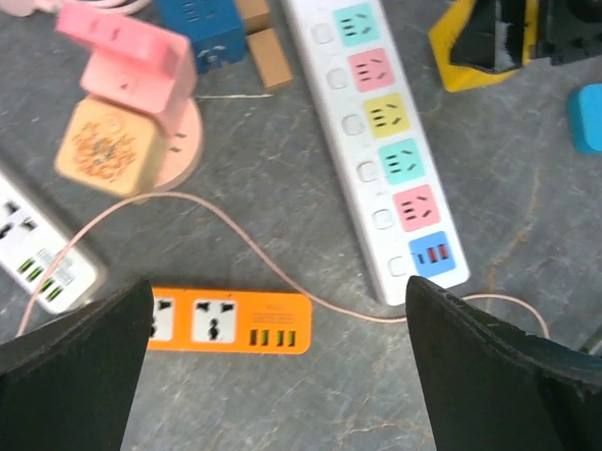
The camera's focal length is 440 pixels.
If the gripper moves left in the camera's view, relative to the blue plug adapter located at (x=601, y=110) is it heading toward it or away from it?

away from it

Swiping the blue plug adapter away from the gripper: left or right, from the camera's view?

right

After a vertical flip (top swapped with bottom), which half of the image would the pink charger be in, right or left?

left

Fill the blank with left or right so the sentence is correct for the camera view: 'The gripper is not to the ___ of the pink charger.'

left

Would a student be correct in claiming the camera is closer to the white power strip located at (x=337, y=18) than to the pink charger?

no

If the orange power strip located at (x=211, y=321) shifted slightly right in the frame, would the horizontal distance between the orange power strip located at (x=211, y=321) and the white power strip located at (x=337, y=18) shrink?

yes

